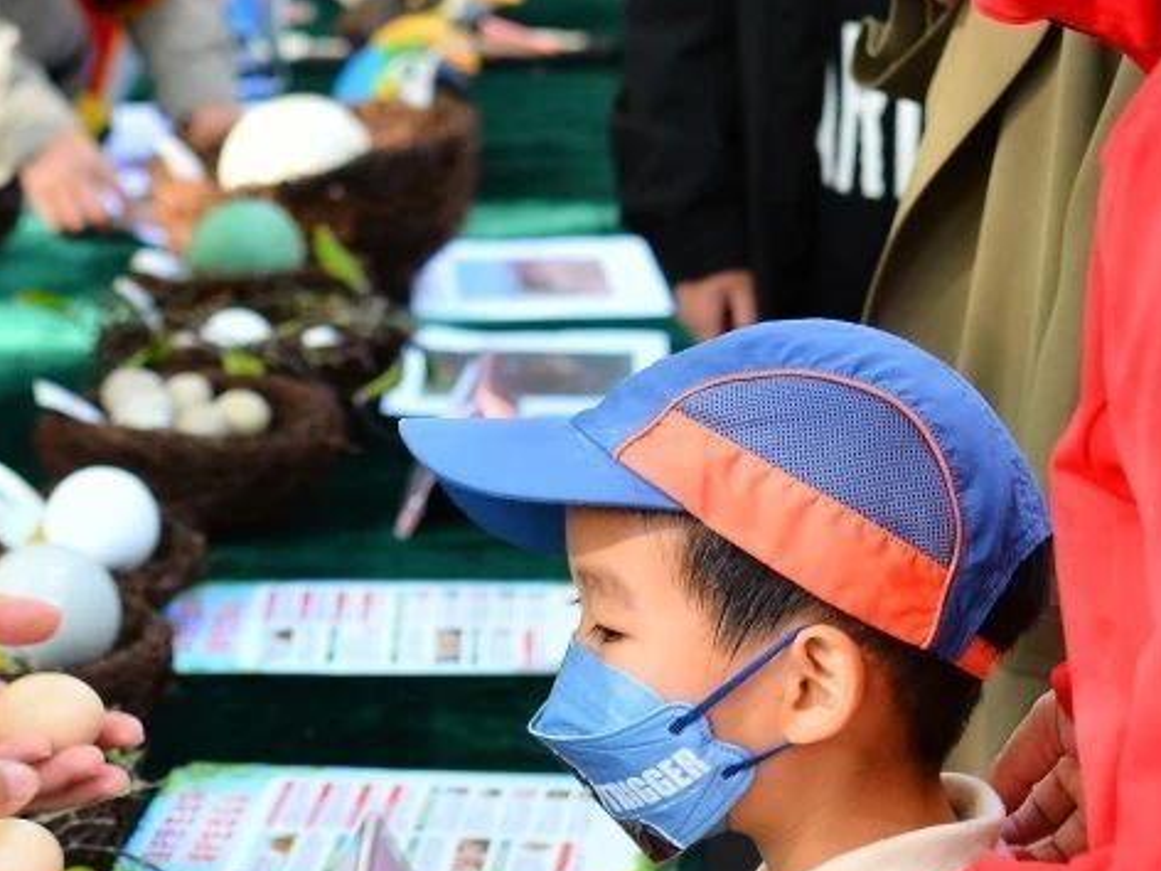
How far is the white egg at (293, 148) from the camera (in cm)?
390.6
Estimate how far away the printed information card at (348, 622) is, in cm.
269.5
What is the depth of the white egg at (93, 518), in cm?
265.6
